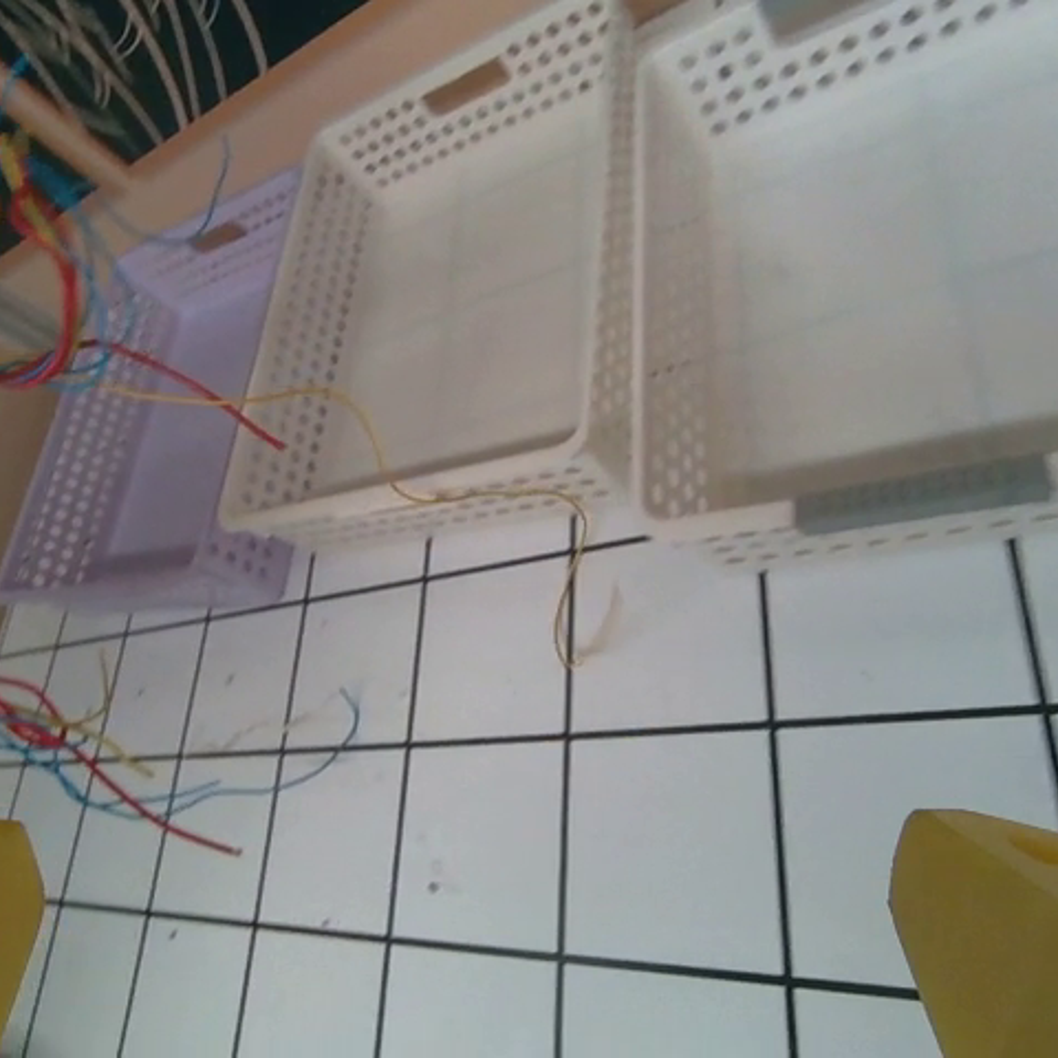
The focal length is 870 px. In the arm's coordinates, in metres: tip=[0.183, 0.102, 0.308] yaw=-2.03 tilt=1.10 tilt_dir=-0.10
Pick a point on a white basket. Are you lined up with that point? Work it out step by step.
White basket: pixel (891, 309)
Going straight down, the gripper lands at: (952, 978)
Error right in the image ≈ 0.053 m, ignoring height (the point only appears left of the landing spot because of the viewpoint)
Error up in the image ≈ 0.284 m
Image right, in the arm's axes = (cos(yaw), sin(yaw)) = (cos(-2.03), sin(-2.03)) = (-0.443, -0.896)
Image up, in the arm's axes = (-sin(yaw), cos(yaw)) = (0.896, -0.443)
Move = error right × image right + error up × image up = 0.053 × (-0.443, -0.896) + 0.284 × (0.896, -0.443) = (0.231, -0.173) m
Target = tip + move = (0.183, 0.102) + (0.231, -0.173) = (0.414, -0.071) m
Distance to move = √(0.231² + (-0.173)²) = 0.289 m
Lined up (within 0.02 m)? 0.289 ≥ 0.02, so no
